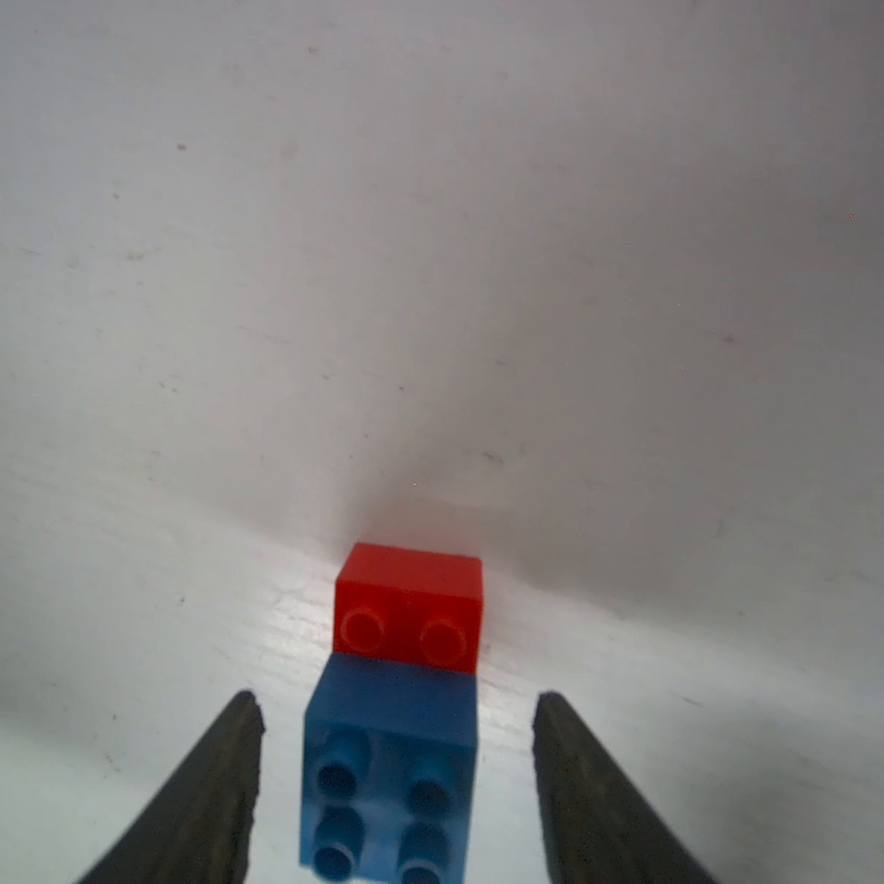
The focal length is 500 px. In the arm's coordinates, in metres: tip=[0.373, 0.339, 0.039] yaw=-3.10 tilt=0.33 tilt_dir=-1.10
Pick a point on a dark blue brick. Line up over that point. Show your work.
Dark blue brick: at (390, 766)
Spot straight below the gripper: (387, 723)
Gap right in the image ≈ 0.001 m
Gap up in the image ≈ -0.002 m
Image right, in the arm's axes = (cos(yaw), sin(yaw)) = (cos(-3.10), sin(-3.10)) = (-0.999, -0.042)
Image up, in the arm's axes = (-sin(yaw), cos(yaw)) = (0.042, -0.999)
Move = gap right × image right + gap up × image up = 0.001 × (-0.999, -0.042) + (-0.002) × (0.042, -0.999) = (-0.001, 0.002) m
New position = tip + move = (0.373, 0.339) + (-0.001, 0.002) = (0.372, 0.341) m
Distance to move = √((-0.001)² + 0.002²) = 0.002 m
Lined up already (within 0.02 m)? 0.002 < 0.02, so yes
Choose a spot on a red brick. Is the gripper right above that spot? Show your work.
Red brick: at (404, 603)
Spot straight below the gripper: (387, 723)
Gap right in the image ≈ 0.002 m
Gap up in the image ≈ 0.019 m
Image right, in the arm's axes = (cos(yaw), sin(yaw)) = (cos(-3.10), sin(-3.10)) = (-0.999, -0.042)
Image up, in the arm's axes = (-sin(yaw), cos(yaw)) = (0.042, -0.999)
Move = gap right × image right + gap up × image up = 0.002 × (-0.999, -0.042) + 0.019 × (0.042, -0.999) = (-0.001, -0.019) m
New position = tip + move = (0.373, 0.339) + (-0.001, -0.019) = (0.372, 0.320) m
Distance to move = √((-0.001)² + (-0.019)²) = 0.019 m
Lined up (within 0.02 m)? 0.019 < 0.02, so yes
